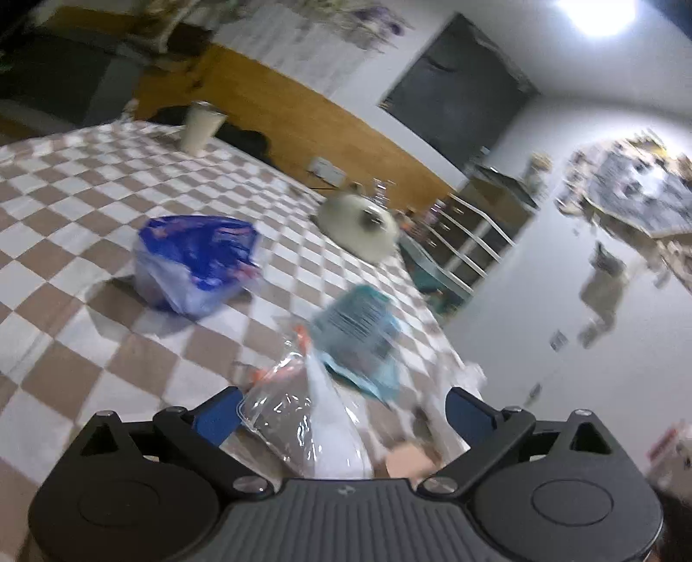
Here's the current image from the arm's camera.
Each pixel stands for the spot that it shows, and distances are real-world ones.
Query: How much distance lies between pixel x=192, y=293 and pixel x=397, y=69, point to point? Tell me briefly.
Result: The estimated distance from pixel x=397, y=69 to pixel x=192, y=293 is 156.7 centimetres.
Query: Please verify whether the lens is less than 40 centimetres from pixel x=273, y=189.
Result: no
Query: Pixel x=192, y=293 vs pixel x=136, y=161, which is nearer the lens? Use a full sentence.
Result: Checking pixel x=192, y=293 against pixel x=136, y=161, the one with less depth is pixel x=192, y=293.
Query: I need to know: is pixel x=397, y=69 over 200 centimetres from the camera?
Result: no
Query: Which of pixel x=136, y=80 and pixel x=114, y=198 is at the greater distance from the camera? Use a full sentence.
Result: Between pixel x=136, y=80 and pixel x=114, y=198, the one lying at greater depth is pixel x=136, y=80.
Query: So how far away from us is pixel x=546, y=162 in this picture? Use a full sentence.
Result: From where the picture was taken, pixel x=546, y=162 is about 101.9 centimetres away.
